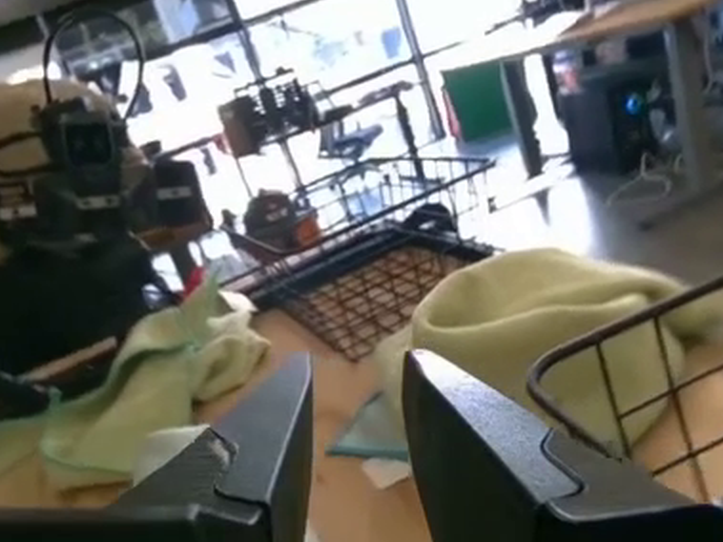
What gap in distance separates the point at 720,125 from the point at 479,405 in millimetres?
3706

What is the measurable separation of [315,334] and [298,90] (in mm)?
3970

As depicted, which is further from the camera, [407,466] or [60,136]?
[60,136]

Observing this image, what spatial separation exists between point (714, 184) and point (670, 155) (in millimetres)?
589

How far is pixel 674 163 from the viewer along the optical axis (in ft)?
11.259

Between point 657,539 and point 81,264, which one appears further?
point 81,264

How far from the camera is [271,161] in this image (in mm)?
4418

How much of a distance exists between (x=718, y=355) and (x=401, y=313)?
0.289 m

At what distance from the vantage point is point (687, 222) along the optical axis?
2.788 m

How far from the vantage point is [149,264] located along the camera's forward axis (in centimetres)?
72.3

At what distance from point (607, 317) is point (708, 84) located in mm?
3347

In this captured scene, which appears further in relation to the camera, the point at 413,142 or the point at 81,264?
the point at 413,142

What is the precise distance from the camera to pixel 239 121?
14.200ft

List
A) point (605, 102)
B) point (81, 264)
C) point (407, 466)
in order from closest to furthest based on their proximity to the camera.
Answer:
point (407, 466) → point (81, 264) → point (605, 102)

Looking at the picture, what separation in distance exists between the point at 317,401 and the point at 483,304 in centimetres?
18.8

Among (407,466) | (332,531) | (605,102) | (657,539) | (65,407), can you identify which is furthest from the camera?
(605,102)

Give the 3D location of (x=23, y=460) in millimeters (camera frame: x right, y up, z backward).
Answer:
(-335, -188, -586)

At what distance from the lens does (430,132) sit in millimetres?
4547

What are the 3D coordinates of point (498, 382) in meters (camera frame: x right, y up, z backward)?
(0.073, -0.060, -0.342)

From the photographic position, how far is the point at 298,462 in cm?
7.6

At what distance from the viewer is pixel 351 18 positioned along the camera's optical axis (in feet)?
14.301

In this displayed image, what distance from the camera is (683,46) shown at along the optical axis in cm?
270.6

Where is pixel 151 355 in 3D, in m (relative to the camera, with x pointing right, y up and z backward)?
(-0.203, -0.082, -0.584)
